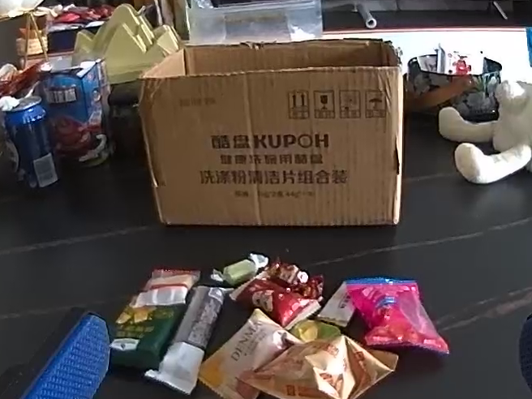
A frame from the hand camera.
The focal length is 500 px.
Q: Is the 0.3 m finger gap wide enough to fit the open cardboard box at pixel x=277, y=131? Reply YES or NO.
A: YES.
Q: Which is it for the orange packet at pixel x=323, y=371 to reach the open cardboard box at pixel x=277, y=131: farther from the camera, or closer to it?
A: farther
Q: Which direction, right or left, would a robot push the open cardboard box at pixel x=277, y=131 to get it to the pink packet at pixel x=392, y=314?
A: right
